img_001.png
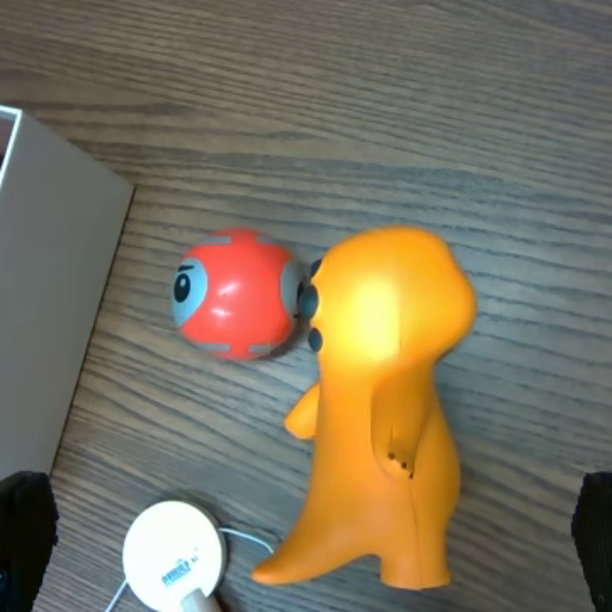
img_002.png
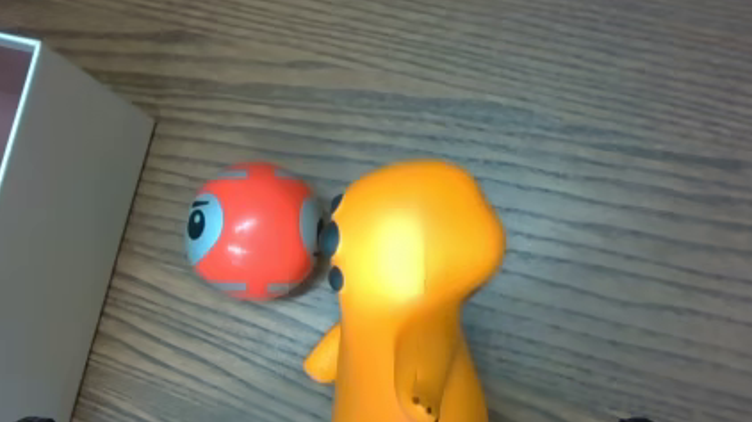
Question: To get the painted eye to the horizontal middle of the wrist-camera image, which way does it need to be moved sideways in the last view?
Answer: right

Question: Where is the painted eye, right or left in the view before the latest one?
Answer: left

